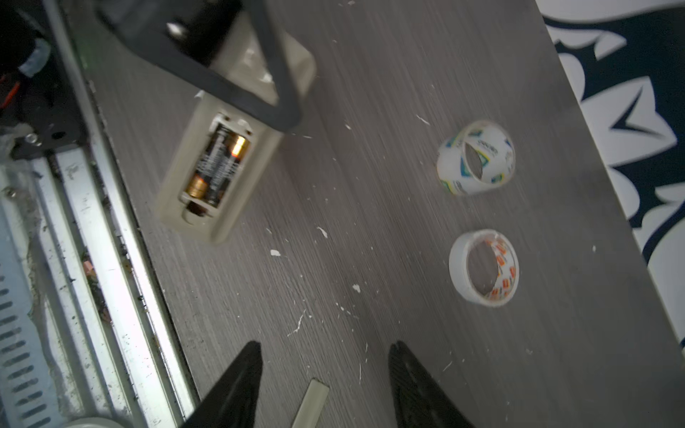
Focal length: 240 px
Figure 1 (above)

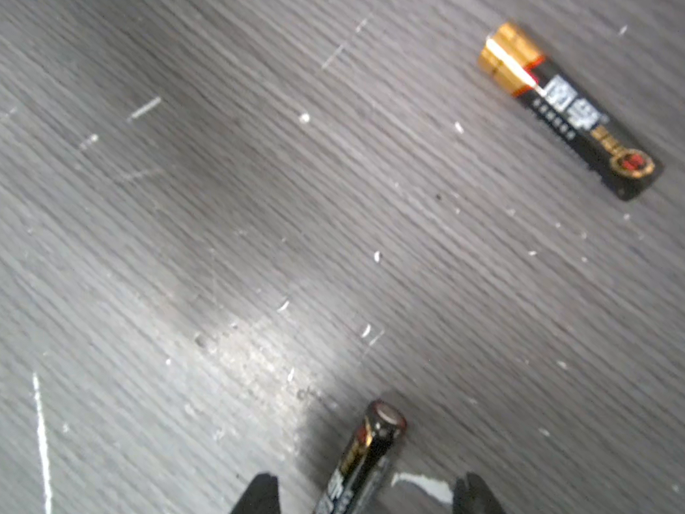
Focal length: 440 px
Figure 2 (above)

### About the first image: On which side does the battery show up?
Left

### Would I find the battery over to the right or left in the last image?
Right

